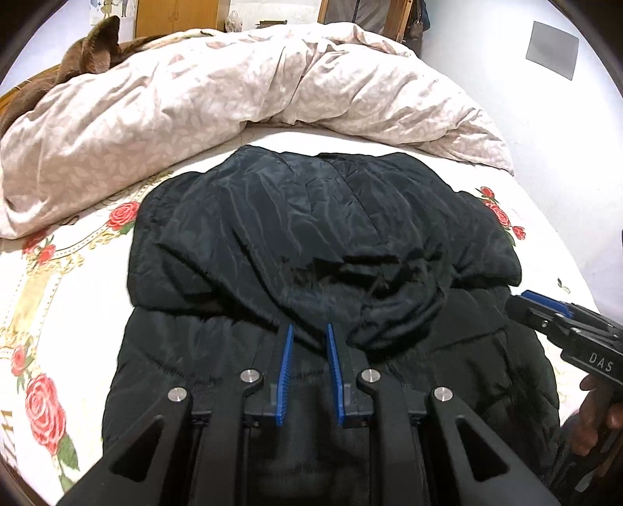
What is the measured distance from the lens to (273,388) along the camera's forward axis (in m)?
0.073

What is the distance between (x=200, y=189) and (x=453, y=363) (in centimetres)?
28.8

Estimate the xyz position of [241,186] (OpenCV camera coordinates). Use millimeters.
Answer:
(-62, -76, 209)

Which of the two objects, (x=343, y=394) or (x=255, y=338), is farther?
(x=255, y=338)

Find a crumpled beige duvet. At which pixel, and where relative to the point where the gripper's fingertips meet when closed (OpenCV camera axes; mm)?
[233, 90], offset (-134, -356, 200)

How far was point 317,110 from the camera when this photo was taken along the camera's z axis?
0.465 metres

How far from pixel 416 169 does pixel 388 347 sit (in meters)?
0.221

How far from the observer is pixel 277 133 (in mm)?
484

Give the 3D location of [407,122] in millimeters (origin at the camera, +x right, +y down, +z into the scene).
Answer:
(241, -356, 471)

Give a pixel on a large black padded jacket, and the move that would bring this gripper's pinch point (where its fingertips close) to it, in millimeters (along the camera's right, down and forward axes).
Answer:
(311, 241), offset (3, -55, 55)

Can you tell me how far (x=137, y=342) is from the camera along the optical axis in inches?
6.08

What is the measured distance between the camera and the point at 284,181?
223 millimetres

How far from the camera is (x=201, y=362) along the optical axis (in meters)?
0.159

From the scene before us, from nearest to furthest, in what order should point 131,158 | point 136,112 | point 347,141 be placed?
1. point 136,112
2. point 131,158
3. point 347,141

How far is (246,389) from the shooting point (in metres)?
0.069

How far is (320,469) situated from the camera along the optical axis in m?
0.123

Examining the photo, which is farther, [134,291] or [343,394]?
[134,291]

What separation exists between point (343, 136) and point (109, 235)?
0.528m

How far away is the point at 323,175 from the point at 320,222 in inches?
2.80
